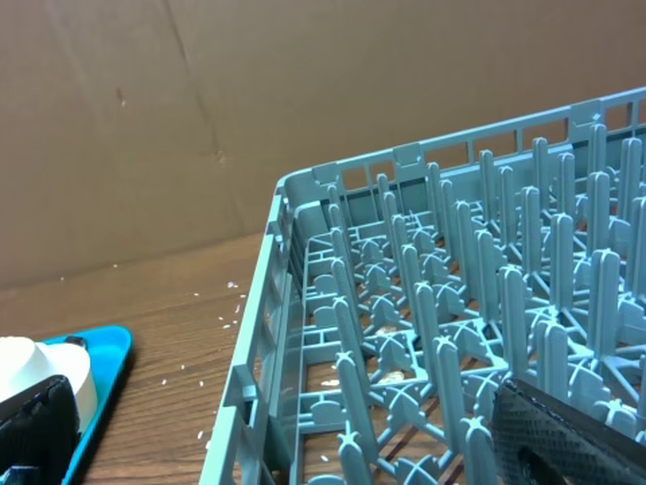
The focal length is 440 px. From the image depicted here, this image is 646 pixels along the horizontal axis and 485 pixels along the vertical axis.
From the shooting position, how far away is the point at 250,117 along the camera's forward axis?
0.566 m

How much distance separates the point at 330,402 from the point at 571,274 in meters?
0.196

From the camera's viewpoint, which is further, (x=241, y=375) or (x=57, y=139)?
(x=57, y=139)

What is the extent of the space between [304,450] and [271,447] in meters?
0.054

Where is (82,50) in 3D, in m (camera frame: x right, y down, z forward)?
(-0.301, -0.241, 0.518)

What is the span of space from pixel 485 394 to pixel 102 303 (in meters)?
0.484

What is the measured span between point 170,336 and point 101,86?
0.338m

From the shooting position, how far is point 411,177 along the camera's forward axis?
0.512m

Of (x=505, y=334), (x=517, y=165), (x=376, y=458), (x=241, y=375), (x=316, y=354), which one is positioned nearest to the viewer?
(x=241, y=375)

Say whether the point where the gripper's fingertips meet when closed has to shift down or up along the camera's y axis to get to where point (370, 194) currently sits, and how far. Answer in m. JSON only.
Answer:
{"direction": "up", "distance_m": 0.091}

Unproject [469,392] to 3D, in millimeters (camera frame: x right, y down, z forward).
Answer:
(90, 94, 282)

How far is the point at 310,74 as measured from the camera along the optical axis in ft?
1.785

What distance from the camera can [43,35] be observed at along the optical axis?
19.99 inches

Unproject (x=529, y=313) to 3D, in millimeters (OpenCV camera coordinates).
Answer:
(151, 52, 337)

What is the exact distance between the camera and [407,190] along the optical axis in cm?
51.7

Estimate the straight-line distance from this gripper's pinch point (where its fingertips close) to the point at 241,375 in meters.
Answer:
0.144

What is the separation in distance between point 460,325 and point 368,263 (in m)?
0.138

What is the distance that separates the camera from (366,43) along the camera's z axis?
0.530 metres

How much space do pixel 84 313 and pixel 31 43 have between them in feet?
1.143

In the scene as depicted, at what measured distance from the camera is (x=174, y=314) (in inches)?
19.34

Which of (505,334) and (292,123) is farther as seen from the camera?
(292,123)

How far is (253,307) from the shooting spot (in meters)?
0.277

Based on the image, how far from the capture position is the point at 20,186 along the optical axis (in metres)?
0.602

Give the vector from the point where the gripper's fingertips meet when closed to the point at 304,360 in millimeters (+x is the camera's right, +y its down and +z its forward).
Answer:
(-7, 63, 267)

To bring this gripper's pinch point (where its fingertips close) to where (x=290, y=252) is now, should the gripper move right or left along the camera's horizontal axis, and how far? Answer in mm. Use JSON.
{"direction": "left", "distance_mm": 24}

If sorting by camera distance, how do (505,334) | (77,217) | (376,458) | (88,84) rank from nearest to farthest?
(376,458), (505,334), (88,84), (77,217)
